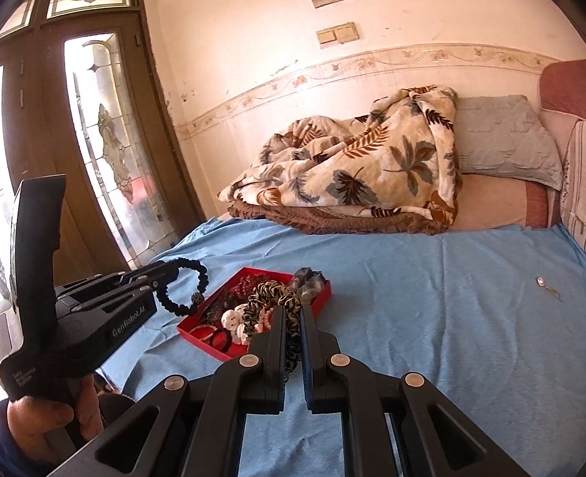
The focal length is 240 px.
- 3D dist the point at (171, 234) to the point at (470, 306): 140.3 centimeters
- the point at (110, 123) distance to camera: 88.4 centimeters
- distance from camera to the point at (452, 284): 39.7 centimeters
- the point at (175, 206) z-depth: 129.6 centimeters
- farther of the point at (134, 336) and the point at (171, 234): the point at (171, 234)
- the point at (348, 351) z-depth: 34.6 centimeters
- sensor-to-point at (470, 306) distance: 33.4 centimeters
